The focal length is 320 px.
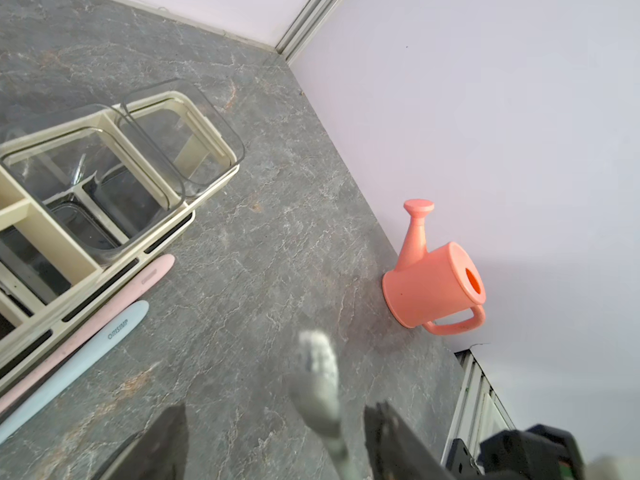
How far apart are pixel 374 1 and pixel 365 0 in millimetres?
19

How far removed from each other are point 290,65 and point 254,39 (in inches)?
4.12

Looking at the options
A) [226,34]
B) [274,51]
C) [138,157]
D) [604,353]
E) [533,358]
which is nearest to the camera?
[138,157]

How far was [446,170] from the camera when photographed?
25.57 inches

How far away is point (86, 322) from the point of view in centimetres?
21.1

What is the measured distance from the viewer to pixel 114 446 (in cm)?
19.5

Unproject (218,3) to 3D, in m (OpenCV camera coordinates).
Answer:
(-0.175, -0.376, 0.527)

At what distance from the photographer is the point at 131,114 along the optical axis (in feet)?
0.657

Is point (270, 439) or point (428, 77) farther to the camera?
point (428, 77)

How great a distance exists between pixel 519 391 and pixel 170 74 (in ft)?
2.630

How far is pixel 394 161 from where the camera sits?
0.683 metres

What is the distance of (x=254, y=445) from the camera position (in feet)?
0.889

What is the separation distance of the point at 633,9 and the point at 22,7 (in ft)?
2.480

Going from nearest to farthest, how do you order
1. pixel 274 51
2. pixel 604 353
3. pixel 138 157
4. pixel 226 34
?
1. pixel 138 157
2. pixel 226 34
3. pixel 604 353
4. pixel 274 51

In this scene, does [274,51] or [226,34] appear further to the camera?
[274,51]

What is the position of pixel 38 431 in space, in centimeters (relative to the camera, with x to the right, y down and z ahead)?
(-17.1, 10.9, 17.0)

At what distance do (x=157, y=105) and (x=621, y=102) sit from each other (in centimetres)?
63.8

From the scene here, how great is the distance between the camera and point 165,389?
0.769 ft

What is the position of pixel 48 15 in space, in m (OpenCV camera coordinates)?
(-0.282, -0.220, 0.296)

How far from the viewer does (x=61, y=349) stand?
192 millimetres

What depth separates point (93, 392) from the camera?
19.8cm

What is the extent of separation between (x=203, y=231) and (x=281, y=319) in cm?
12.6
